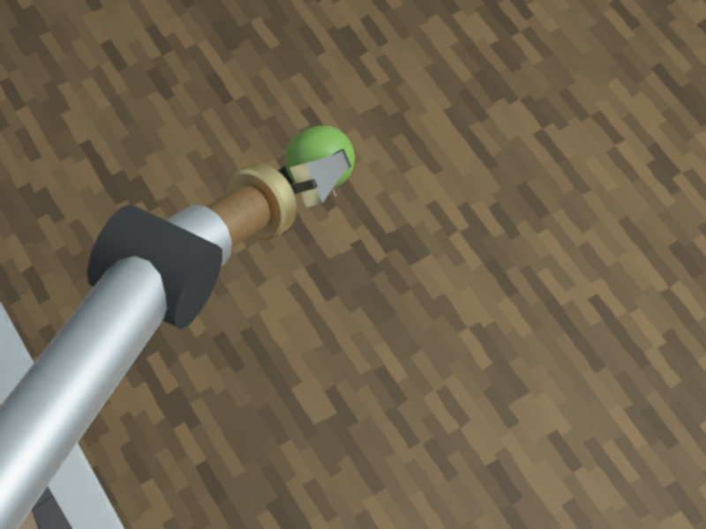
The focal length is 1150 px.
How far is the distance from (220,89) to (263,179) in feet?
4.342

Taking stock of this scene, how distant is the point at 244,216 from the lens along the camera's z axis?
110.5 cm

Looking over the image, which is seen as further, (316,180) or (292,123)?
(292,123)

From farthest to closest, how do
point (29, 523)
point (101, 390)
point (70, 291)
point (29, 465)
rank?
1. point (70, 291)
2. point (29, 523)
3. point (101, 390)
4. point (29, 465)

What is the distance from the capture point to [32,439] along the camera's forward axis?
849mm

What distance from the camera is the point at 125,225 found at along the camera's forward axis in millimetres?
1015

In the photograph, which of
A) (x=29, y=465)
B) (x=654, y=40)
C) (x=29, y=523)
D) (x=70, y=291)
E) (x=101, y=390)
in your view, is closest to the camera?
(x=29, y=465)

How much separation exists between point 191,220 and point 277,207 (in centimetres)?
10.7

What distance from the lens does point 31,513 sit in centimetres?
125.8

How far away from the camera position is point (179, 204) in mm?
2303

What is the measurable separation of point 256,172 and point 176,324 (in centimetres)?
19.1

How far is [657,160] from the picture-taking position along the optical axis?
2.321m

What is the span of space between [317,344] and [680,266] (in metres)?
0.719

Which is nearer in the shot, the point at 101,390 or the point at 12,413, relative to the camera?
the point at 12,413

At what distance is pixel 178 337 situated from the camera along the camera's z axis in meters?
2.194

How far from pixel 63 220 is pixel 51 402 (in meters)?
1.474

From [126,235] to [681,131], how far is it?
161.1cm

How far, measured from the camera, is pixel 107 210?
2.302m

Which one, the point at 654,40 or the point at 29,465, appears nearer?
the point at 29,465

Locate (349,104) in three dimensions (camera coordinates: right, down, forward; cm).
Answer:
(-0.6, -33.2, 238.6)

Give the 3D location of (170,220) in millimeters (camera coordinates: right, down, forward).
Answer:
(-167, -40, 1054)

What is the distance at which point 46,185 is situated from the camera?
232.6 centimetres

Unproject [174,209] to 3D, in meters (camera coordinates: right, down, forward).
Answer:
(-0.357, -0.110, 2.300)
